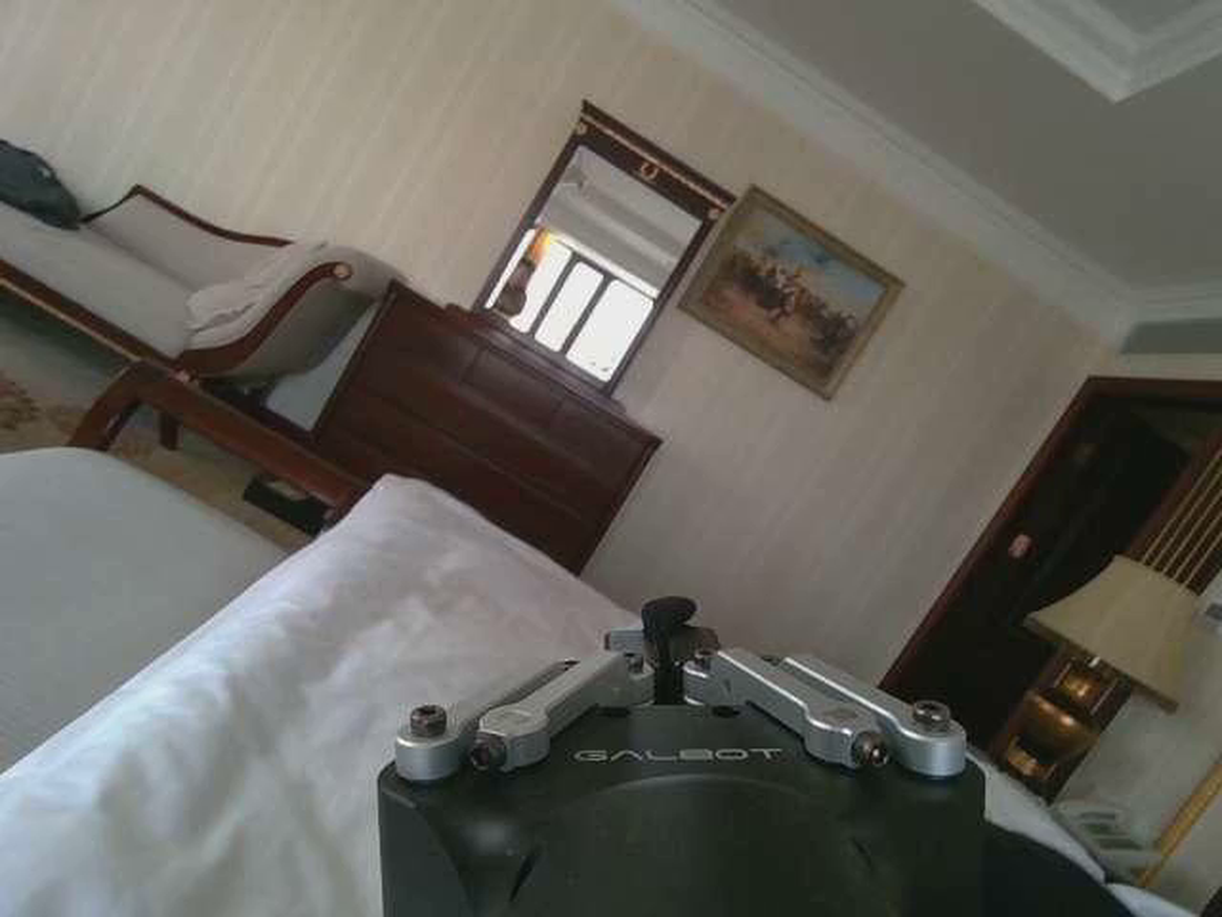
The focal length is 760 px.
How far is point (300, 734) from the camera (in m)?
0.623
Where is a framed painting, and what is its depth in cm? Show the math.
Pixel: (778, 285)
Opposite edges: (713, 244), (866, 342)
Size in pixels = √((866 − 713)² + (342 − 244)²) = 182 px
Actual size ≈ 80.4 cm
Depth = focal length × actual size / size in pixels = 760 × 80.4 / 182 = 335.7 cm
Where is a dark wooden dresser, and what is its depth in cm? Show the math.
Pixel: (447, 402)
Opposite edges: (353, 358), (620, 501)
Size in pixels = √((620 − 353)² + (501 − 358)²) = 303 px
Actual size ≈ 114.0 cm
Depth = focal length × actual size / size in pixels = 760 × 114.0 / 303 = 285.9 cm
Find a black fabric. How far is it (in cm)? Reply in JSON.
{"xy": [31, 190], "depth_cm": 263.4}
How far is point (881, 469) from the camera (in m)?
3.429
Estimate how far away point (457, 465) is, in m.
2.869
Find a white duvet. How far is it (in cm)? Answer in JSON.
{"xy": [210, 791], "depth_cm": 50.7}
